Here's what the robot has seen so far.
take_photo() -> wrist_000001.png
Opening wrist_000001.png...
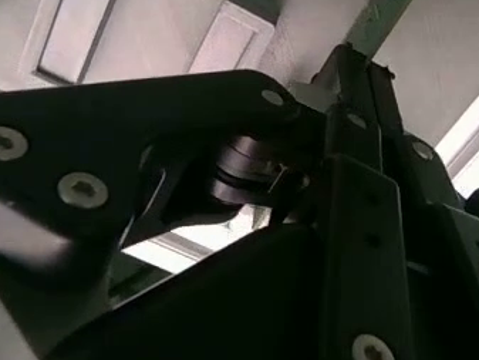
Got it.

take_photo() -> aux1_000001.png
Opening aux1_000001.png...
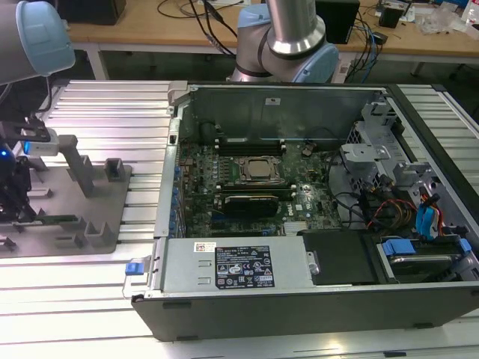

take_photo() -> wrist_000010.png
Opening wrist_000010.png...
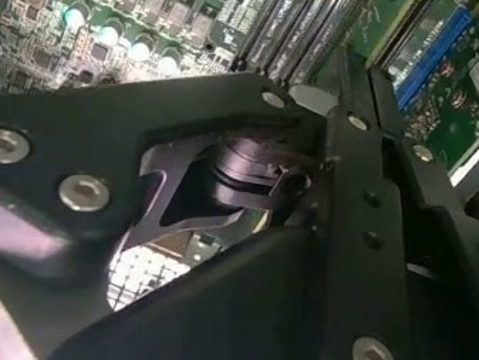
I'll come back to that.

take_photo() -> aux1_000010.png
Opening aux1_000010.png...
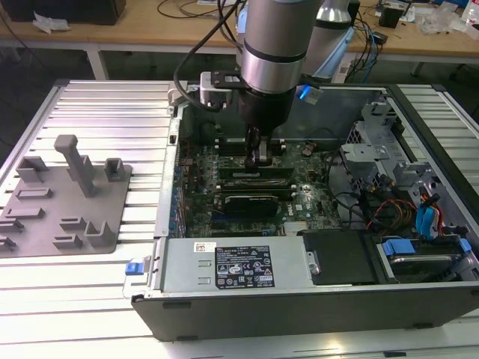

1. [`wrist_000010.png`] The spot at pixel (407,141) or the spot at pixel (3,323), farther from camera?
The spot at pixel (407,141)
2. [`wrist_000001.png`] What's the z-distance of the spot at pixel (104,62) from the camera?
19.2cm
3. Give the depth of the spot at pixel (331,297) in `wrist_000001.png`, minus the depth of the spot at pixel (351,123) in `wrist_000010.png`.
-5.5cm
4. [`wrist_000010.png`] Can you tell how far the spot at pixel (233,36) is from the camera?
23.3cm
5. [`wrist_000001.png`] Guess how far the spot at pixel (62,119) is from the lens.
8.7cm
